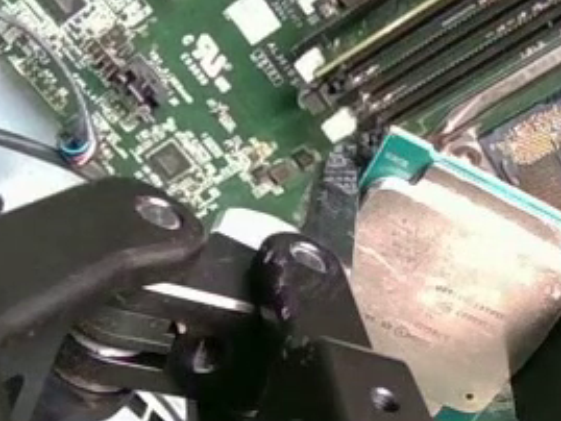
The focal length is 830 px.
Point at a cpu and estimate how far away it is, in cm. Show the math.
Position in the image: (464, 288)
Edges: (359, 188), (539, 343)
Span in pixels = √((539 − 359)² + (343 − 188)²) = 238 px
True span ≈ 4.3 cm
Depth = focal length × true span ÷ span in pixels = 830 × 4.3 ÷ 238 = 15.0 cm
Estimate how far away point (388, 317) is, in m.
0.15
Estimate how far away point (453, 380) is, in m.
0.16
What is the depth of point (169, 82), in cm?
26.2
